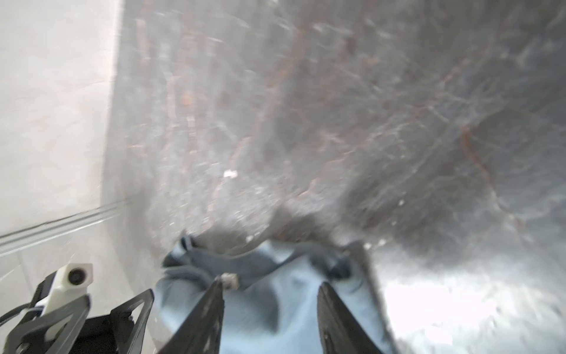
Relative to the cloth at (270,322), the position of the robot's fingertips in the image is higher.
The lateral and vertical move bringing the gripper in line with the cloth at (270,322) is 0.1 cm right and 4.7 cm down.
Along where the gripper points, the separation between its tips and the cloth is 1.2 cm.
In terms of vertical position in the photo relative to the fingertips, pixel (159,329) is further down.
